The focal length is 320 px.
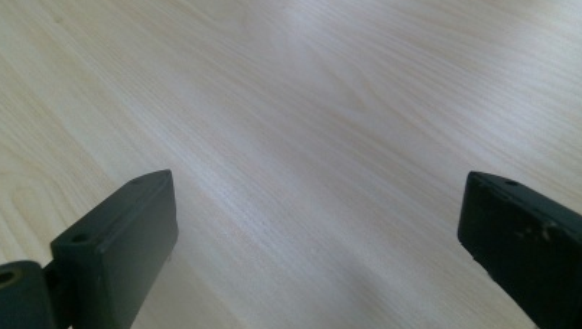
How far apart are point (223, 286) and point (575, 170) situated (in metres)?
0.21

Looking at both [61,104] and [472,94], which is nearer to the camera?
[61,104]

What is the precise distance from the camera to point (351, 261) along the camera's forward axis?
0.15 meters

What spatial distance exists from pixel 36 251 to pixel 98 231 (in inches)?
4.62

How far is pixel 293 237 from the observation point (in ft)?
0.51

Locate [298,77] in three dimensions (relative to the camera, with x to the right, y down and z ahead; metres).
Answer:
(0.005, -0.058, 0.207)

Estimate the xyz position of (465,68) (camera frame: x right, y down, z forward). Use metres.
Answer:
(0.125, -0.069, 0.223)

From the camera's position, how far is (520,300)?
7.7 centimetres

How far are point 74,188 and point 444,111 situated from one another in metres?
0.22

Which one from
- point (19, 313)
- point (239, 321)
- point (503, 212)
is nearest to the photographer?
point (19, 313)

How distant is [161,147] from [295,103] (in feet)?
0.27

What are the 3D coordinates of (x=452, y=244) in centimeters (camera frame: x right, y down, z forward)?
(8.2, 4.0, 15.9)

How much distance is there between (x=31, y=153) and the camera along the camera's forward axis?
166 millimetres

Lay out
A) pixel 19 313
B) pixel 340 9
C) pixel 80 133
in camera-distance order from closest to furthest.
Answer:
pixel 19 313 < pixel 80 133 < pixel 340 9

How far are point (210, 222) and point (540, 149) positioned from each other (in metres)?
0.20

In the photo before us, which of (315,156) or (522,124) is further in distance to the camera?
(522,124)

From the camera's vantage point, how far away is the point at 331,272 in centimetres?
14.8

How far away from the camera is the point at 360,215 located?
0.16 meters

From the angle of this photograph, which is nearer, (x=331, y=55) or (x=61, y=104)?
(x=61, y=104)

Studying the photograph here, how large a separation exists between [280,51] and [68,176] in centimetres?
15.0

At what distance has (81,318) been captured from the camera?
0.06m

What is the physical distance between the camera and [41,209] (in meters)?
0.15

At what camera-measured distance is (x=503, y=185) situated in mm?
84
